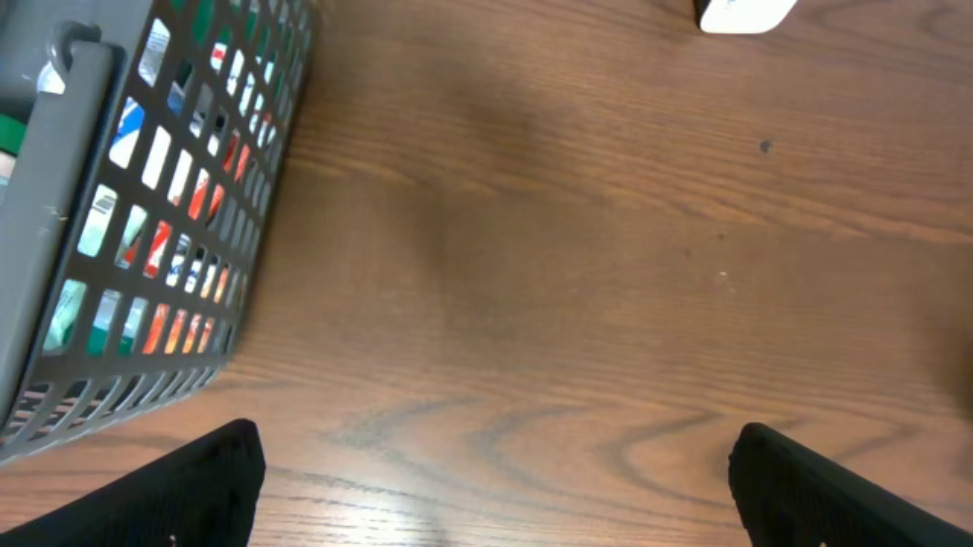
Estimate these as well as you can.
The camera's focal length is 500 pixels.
1. The grey basket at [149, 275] is on the left or the right of the end effector?
left
2. Determine the axial distance between the fingertips and the grey basket. Measure in cm. A rough figure will do.
13 cm
